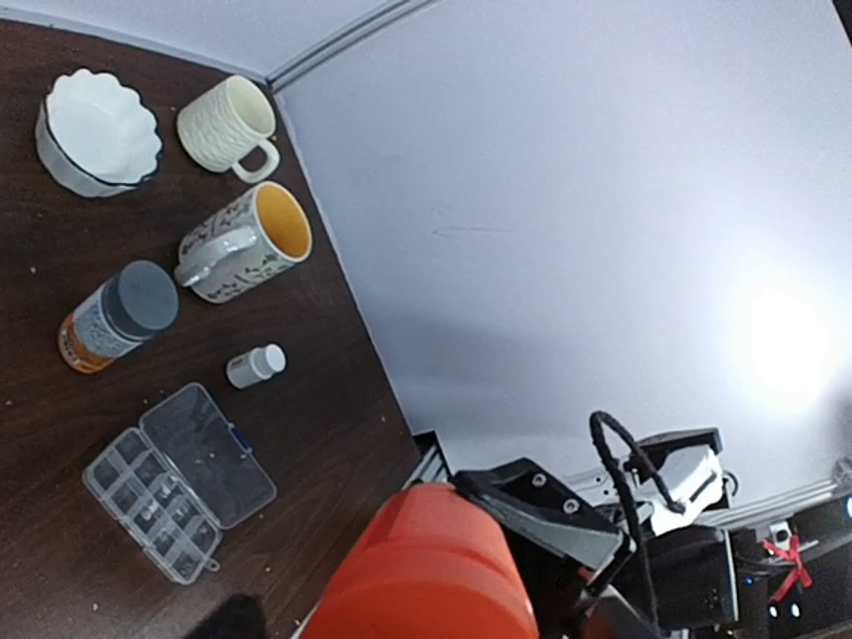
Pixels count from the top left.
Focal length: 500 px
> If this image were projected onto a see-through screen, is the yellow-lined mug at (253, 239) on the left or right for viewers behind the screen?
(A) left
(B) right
(B) right
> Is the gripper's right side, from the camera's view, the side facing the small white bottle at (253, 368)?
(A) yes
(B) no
(B) no
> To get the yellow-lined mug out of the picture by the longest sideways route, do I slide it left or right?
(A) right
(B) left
(A) right
